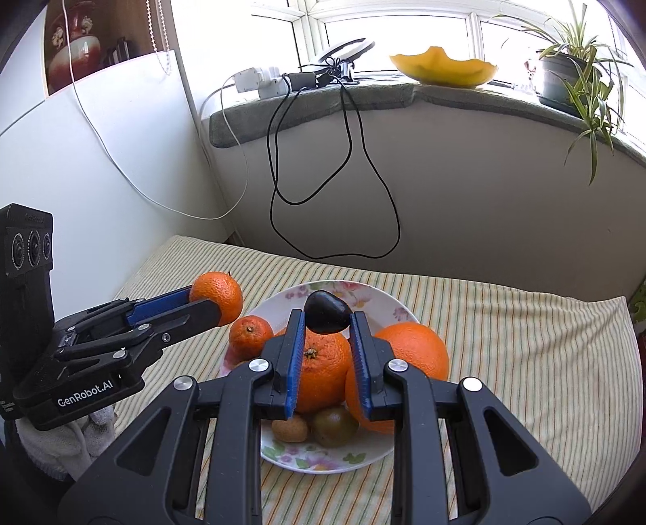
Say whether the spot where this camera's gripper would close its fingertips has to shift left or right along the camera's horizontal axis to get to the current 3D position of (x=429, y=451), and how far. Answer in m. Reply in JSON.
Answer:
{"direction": "right", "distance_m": 0.024}

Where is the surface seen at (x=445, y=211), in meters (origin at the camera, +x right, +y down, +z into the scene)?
(0.207, -0.074, 0.386)

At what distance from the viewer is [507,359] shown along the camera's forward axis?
16.9 cm

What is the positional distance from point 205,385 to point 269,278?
0.237 metres

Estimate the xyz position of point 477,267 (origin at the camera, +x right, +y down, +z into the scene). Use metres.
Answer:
(0.306, 0.026, 0.429)

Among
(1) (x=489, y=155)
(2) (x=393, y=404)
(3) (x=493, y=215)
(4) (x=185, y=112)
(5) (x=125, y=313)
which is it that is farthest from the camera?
(4) (x=185, y=112)

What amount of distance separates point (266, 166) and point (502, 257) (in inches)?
19.41

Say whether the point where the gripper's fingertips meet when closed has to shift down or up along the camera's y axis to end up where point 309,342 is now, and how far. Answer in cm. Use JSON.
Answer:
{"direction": "down", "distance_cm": 2.4}

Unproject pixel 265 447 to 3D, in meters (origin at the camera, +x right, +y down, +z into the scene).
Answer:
(-0.042, 0.137, 0.134)

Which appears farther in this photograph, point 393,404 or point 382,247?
point 382,247

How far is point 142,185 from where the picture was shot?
0.370 metres

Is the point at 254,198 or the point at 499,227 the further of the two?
the point at 254,198

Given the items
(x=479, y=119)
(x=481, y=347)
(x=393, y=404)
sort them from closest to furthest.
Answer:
(x=393, y=404) → (x=481, y=347) → (x=479, y=119)

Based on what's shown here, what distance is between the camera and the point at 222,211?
0.583 m

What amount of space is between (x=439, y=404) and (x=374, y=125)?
370 millimetres

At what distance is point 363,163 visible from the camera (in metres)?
0.387

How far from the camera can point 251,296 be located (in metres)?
0.285

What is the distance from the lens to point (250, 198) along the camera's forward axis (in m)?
0.529

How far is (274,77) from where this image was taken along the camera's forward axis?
1.240 ft

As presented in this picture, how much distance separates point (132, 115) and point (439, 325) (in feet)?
1.901

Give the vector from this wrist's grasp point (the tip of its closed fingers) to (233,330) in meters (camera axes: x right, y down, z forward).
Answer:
(-0.076, 0.025, 0.058)

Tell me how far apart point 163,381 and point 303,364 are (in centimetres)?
19.0

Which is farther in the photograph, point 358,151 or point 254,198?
point 254,198

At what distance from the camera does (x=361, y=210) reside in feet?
1.478

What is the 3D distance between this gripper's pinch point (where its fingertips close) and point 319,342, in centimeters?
4.2

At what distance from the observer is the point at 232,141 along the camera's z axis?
1.442ft

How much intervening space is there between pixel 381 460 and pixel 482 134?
0.404m
